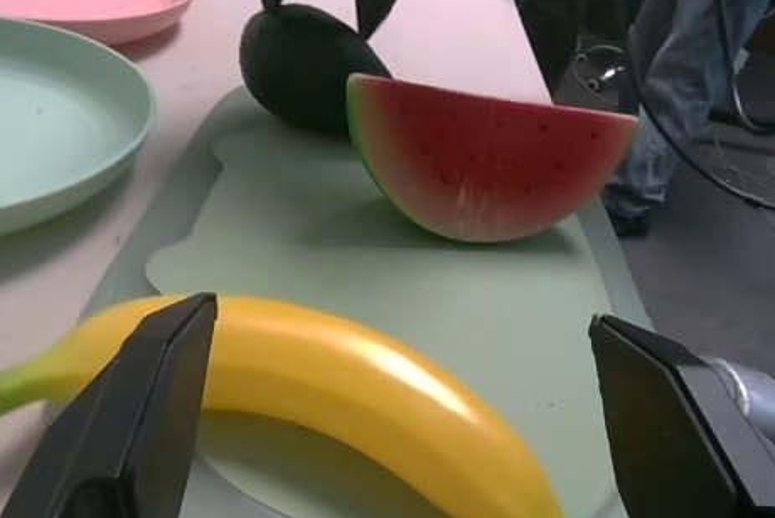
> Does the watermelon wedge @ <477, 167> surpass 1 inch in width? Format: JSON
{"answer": true}
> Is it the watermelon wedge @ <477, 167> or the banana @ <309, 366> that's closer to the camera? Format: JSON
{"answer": "banana"}
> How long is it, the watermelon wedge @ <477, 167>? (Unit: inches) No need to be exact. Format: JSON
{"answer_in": 4}
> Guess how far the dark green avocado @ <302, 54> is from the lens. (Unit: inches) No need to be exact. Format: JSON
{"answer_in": 13}
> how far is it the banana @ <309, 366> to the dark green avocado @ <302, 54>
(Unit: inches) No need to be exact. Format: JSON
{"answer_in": 8}
